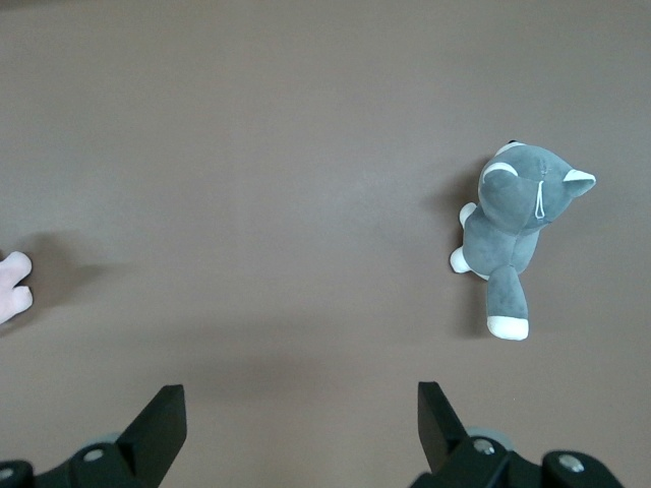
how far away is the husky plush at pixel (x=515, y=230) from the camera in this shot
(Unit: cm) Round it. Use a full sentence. The husky plush at pixel (x=515, y=230) appears at a camera distance of 52 centimeters.
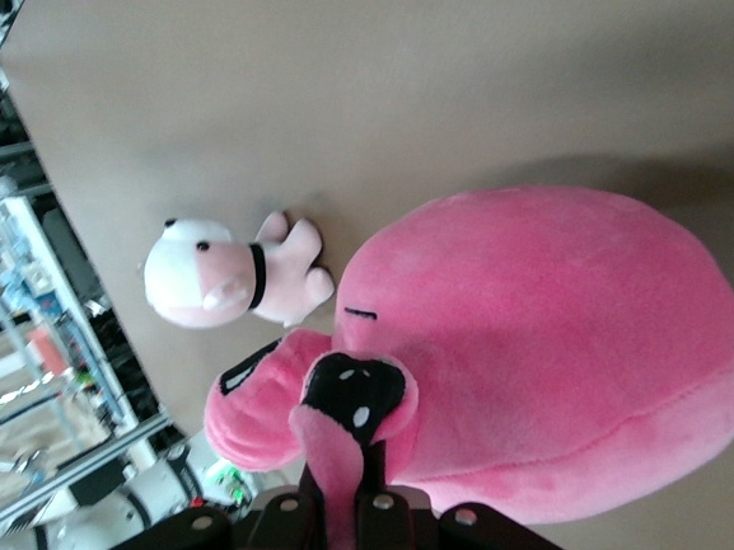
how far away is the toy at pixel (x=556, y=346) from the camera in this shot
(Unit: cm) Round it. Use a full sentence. The toy at pixel (x=556, y=346) appears at a camera distance of 17 centimeters.
